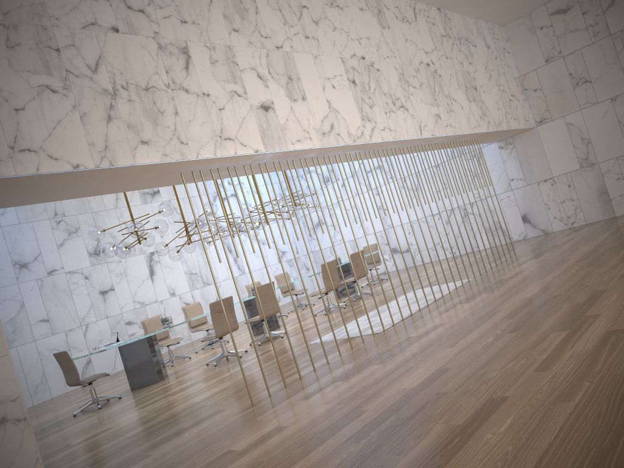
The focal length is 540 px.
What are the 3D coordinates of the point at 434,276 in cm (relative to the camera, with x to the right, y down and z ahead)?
(262, 91, 1157)

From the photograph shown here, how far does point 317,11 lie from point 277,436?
5.60 meters

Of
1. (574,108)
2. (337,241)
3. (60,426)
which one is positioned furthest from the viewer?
(337,241)

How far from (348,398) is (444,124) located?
605cm

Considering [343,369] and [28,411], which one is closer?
[343,369]

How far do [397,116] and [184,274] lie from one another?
8.14 metres

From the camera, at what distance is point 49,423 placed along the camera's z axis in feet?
26.9

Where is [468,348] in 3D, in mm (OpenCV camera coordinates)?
(1461, 1064, 5033)

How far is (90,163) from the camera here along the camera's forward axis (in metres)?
4.47

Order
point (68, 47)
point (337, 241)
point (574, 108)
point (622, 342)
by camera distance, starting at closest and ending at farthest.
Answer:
point (622, 342) → point (68, 47) → point (574, 108) → point (337, 241)

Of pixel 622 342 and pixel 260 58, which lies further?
pixel 260 58

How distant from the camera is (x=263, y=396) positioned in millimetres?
5673

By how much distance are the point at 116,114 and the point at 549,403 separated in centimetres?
406

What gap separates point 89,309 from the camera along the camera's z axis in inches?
482

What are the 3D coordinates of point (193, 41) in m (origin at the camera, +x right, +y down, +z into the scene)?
(-1.23, -2.00, 5.62)

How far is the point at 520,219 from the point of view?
13323mm

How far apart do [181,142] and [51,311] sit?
820 centimetres

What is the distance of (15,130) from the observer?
13.5 ft

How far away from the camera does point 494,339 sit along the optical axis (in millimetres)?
5047

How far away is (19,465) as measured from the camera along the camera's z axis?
141 inches

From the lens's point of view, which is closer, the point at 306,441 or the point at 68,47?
the point at 306,441

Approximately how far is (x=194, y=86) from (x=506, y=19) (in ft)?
31.0

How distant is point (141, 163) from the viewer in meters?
4.81
